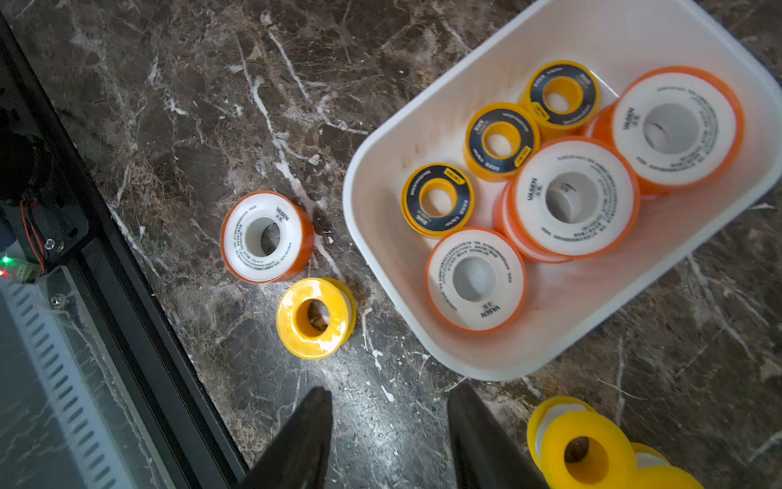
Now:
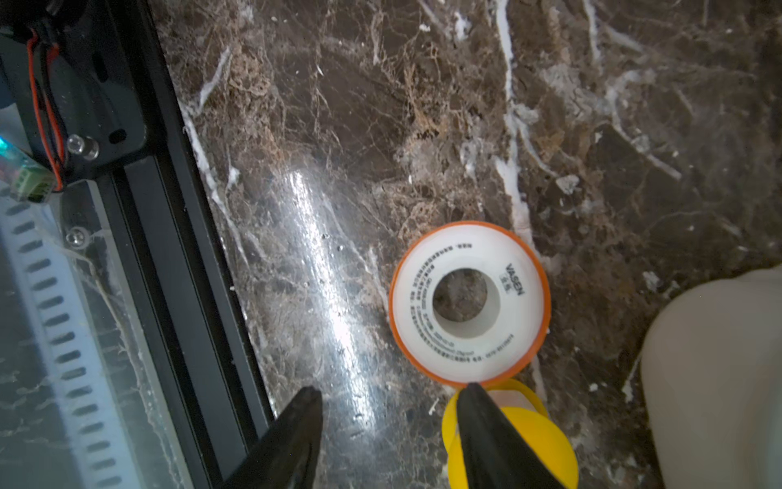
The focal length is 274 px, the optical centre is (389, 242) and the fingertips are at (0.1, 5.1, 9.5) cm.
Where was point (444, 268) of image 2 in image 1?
[247, 223]
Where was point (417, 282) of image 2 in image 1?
[235, 236]
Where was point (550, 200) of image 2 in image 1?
[308, 171]
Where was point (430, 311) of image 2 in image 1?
[246, 249]
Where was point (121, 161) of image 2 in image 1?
[78, 246]
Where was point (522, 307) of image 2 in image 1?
[290, 226]
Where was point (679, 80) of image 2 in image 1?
[349, 90]
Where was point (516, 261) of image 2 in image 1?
[280, 204]
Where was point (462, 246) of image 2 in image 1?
[251, 208]
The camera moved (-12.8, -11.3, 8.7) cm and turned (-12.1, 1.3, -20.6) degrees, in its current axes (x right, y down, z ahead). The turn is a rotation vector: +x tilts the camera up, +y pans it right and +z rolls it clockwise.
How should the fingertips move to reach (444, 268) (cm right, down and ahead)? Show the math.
Same point in image 1: (247, 223)
Lens distortion: small
Without the rotation = (247, 223) rotated by (12.1, -1.3, 20.6) degrees = (258, 109)
Parallax in x = 258 - 444 = -186 px
Pixels from centre = 258 - 389 = -131 px
Depth = (focal length * move right - pixels from centre * move ahead) / parallax = (274 * (-12.8) - (-131) * 8.7) / (-186) = (-3507.2 - (-1139.7)) / (-186) = -2367.5 / (-186) = 12.7 cm
Right of the camera = (x - centre x) * depth / focal length = (444 - 389) * 12.7 / 274 = 2.5 cm
Down from the camera = (y - centre y) * depth / focal length = (268 - 242) * 12.7 / 274 = 1.2 cm
Offset = (right, down, depth) - fingertips = (2.5, 1.2, 12.7) - (0.1, 5.1, 9.5) = (2.4, -3.9, 3.2) cm
Between the fingers? no
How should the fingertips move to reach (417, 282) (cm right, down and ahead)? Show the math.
Same point in image 1: (235, 236)
Lens distortion: small
Without the rotation = (235, 236) rotated by (12.1, -1.3, 20.6) degrees = (242, 118)
Parallax in x = 242 - 417 = -175 px
Pixels from centre = 242 - 389 = -147 px
Depth = (focal length * move right - pixels from centre * move ahead) / parallax = (274 * (-12.8) - (-147) * 8.7) / (-175) = (-3507.2 - (-1278.9)) / (-175) = -2228.3 / (-175) = 12.7 cm
Right of the camera: about 1.3 cm
Down from the camera: about 1.7 cm
Offset = (right, down, depth) - fingertips = (1.3, 1.7, 12.7) - (0.1, 5.1, 9.5) = (1.2, -3.4, 3.2) cm
Between the fingers? no
